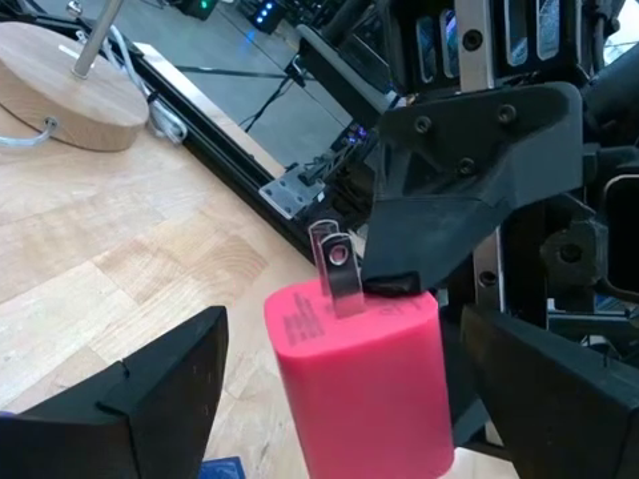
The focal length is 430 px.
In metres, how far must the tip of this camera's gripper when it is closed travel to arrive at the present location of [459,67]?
0.092

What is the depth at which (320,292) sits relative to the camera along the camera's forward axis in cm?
9.8

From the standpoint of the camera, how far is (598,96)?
7.44 inches

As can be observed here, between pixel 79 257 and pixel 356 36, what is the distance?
82.9 centimetres

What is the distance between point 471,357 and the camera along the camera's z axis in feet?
0.336

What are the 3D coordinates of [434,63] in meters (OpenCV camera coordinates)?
(0.040, -0.061, 0.151)

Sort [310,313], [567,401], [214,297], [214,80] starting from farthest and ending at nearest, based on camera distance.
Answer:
[214,80] → [214,297] → [310,313] → [567,401]

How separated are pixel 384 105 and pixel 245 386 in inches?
27.57

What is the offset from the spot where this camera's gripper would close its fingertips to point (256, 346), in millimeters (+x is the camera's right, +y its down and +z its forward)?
(-57, 66, 233)

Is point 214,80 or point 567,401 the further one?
point 214,80

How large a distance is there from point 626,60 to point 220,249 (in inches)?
12.72

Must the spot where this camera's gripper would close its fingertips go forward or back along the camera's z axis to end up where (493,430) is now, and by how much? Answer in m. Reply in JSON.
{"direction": "forward", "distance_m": 0.061}

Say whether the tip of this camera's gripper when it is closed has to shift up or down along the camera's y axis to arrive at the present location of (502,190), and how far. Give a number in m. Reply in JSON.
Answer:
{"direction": "up", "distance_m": 0.033}

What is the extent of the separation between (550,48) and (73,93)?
1.205 feet

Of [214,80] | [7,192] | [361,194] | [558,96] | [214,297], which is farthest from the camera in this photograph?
[214,80]

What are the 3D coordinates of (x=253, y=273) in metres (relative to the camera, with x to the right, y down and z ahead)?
(-0.064, 0.033, 0.413)

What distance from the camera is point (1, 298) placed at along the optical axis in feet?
0.757

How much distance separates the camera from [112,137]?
382 mm

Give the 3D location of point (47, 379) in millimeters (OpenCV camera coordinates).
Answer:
(-142, 73, 218)

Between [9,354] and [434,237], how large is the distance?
0.226 metres

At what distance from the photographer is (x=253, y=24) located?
5094 millimetres

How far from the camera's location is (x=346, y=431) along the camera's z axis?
0.087 metres

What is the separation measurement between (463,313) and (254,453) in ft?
0.711

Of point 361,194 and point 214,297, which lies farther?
point 361,194

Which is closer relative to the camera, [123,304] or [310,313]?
[310,313]

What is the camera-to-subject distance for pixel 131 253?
0.321 meters

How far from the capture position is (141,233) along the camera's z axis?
34.5 centimetres
